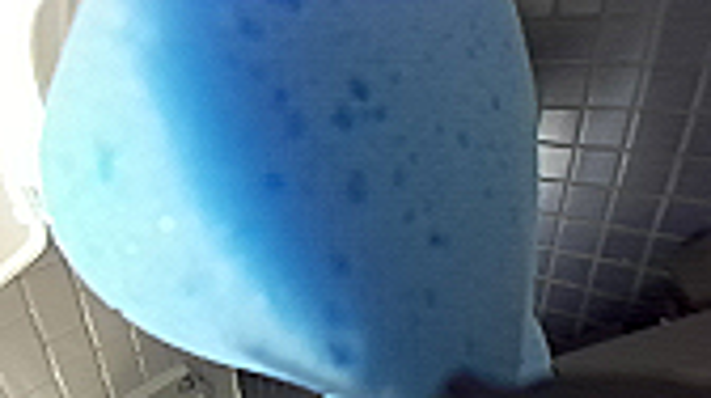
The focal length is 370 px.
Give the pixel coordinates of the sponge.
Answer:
(319, 179)

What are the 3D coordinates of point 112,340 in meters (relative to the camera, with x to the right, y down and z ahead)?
(-0.523, 0.310, 0.823)

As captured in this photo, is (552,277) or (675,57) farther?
(552,277)

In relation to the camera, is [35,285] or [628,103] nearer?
[628,103]

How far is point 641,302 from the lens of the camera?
50.8 cm

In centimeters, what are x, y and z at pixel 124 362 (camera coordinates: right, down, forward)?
(-51.5, 37.3, 85.7)

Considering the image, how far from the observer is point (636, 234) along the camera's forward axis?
48.3 cm

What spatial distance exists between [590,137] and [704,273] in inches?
8.13

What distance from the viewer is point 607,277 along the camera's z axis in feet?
1.703

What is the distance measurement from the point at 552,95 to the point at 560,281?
276 mm

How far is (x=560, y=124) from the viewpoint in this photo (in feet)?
1.597

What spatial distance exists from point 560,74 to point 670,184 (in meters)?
0.188

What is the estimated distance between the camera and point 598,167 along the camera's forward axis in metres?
0.480

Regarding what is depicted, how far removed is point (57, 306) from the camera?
720 millimetres

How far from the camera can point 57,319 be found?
28.51 inches

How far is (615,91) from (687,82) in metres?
0.065

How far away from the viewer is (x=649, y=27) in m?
0.409
